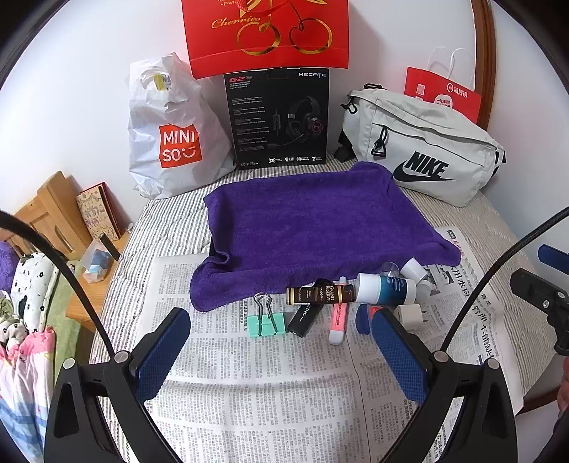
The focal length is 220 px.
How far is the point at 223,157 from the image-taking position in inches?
17.53

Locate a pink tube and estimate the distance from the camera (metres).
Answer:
[338, 320], 0.233 metres

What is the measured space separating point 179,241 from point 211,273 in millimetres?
139

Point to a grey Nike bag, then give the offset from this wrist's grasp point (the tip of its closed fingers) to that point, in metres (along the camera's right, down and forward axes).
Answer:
[423, 150], offset (0.286, -0.231, 0.211)

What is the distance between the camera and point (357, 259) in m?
0.258

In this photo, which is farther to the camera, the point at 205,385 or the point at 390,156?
the point at 390,156

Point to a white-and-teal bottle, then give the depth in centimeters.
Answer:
(385, 289), 23.1 centimeters

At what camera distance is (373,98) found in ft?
1.086

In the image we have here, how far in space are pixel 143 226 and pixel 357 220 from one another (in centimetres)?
41.6

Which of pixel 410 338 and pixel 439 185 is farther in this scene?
pixel 439 185

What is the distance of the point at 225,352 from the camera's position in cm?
22.4

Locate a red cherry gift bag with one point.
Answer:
(267, 32)

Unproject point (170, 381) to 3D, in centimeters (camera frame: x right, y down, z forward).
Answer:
(-13.0, 15.7, 19.5)

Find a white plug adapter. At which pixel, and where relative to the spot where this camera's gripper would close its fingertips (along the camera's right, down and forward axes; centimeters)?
(408, 315), offset (14.7, 4.3, 8.3)

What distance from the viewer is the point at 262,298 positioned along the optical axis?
272 millimetres

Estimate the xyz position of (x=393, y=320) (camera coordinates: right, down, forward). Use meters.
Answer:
(0.055, 0.036, 0.094)

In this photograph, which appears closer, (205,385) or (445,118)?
(205,385)

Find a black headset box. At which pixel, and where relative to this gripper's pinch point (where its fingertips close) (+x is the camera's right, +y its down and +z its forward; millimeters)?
[279,118], offset (-4, -307, 272)

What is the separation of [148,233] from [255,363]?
0.318m

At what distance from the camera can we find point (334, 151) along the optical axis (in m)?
0.549

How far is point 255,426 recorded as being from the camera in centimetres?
16.2

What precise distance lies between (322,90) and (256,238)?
0.330 m

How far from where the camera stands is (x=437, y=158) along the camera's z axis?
13.14 inches
